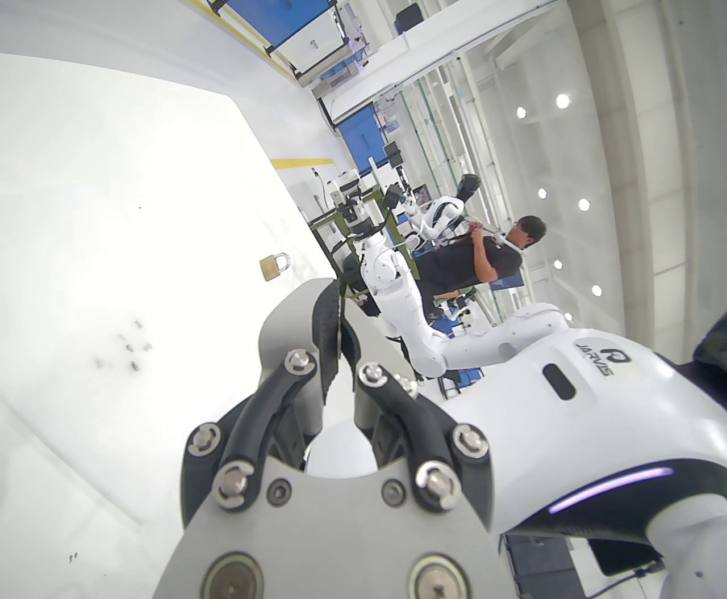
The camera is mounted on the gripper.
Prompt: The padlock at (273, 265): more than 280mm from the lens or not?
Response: yes

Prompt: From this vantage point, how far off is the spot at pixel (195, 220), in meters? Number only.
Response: 0.422

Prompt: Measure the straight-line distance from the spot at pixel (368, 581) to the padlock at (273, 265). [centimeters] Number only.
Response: 52.0

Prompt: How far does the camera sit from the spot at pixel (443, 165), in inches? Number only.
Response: 223.2

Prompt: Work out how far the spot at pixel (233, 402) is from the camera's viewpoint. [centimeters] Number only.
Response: 36.2

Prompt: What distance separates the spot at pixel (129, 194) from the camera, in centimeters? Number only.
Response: 32.8

